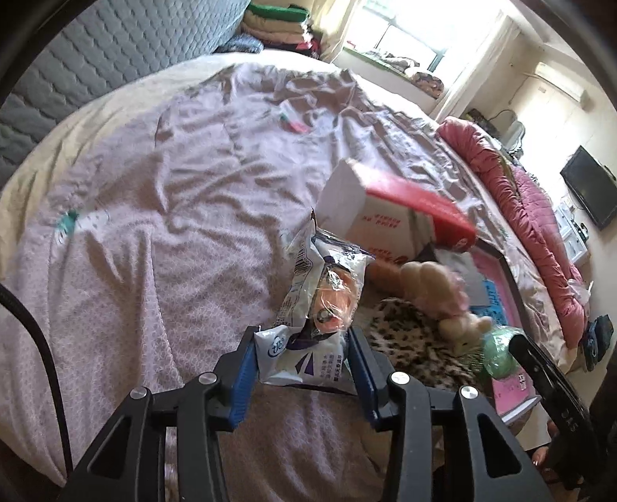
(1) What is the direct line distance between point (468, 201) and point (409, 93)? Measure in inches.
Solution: Roughly 109.1 in
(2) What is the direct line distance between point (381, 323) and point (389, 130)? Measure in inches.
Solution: Roughly 24.8 in
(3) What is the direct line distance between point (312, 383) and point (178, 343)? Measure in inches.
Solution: Roughly 3.5 in
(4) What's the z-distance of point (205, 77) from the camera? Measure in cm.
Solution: Roughly 44.1 cm
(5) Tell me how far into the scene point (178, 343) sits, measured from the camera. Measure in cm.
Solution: Roughly 12.8 cm
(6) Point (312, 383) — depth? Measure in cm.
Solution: Roughly 9.9 cm
